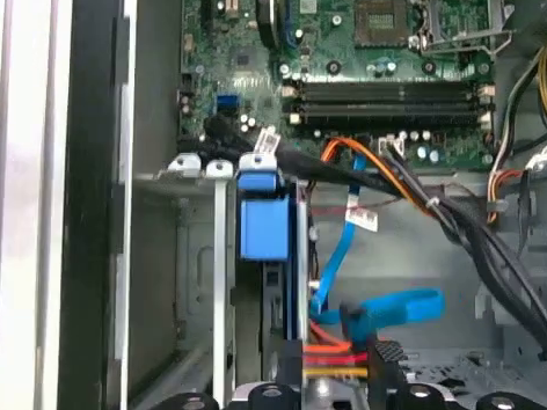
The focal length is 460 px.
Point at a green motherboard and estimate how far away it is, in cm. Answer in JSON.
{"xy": [384, 23], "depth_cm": 36.4}
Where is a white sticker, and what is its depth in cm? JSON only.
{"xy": [360, 217], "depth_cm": 30.6}
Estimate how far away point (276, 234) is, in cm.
21.1
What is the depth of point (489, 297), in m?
0.30
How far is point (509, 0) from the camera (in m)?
0.34
